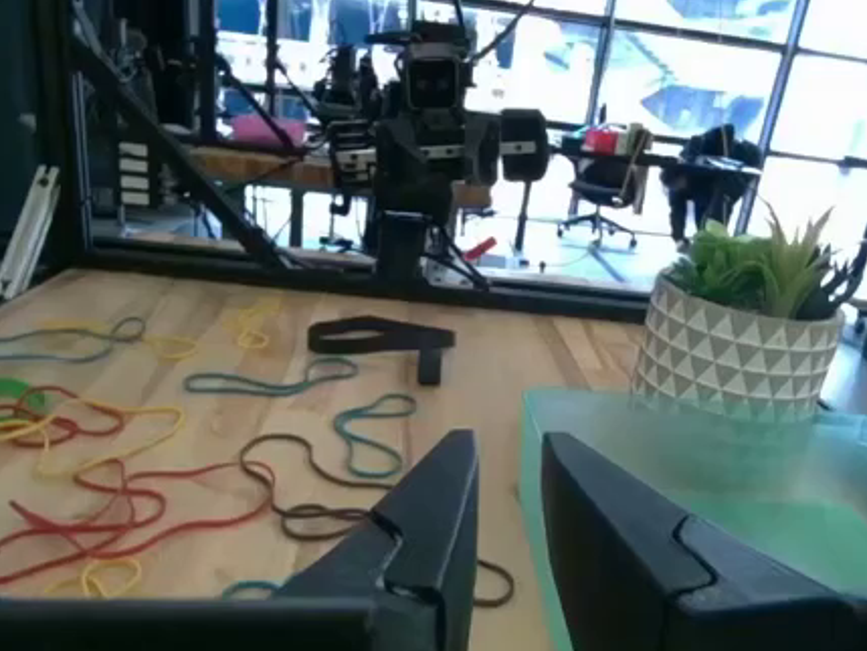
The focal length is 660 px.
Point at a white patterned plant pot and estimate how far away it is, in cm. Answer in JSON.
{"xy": [732, 360], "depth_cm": 42.9}
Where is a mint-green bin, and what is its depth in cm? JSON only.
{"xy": [831, 490], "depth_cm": 45.2}
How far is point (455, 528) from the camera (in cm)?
7.2
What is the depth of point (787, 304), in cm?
42.7
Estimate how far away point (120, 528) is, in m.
0.343
